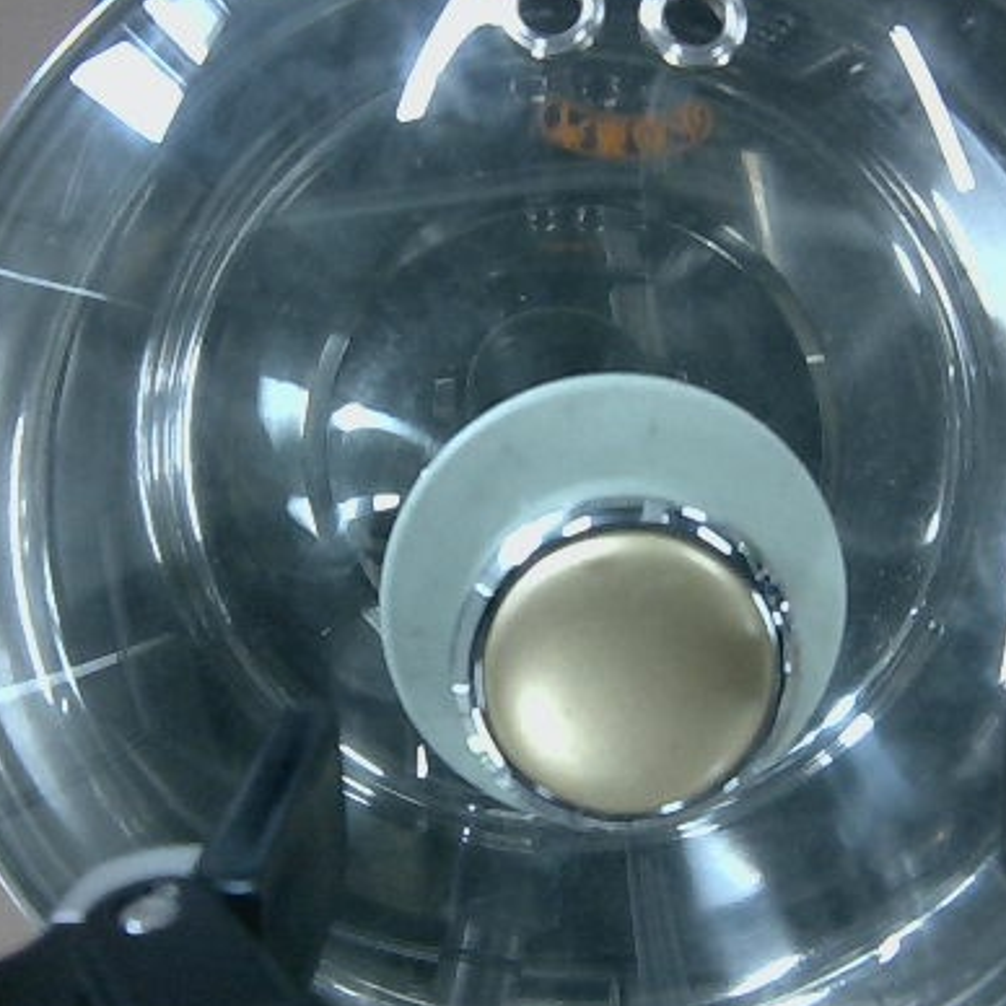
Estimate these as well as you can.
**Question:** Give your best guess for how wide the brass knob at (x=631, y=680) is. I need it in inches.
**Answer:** Roughly 1.5 in

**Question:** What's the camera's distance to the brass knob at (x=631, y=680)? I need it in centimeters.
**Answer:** Roughly 15.4 cm

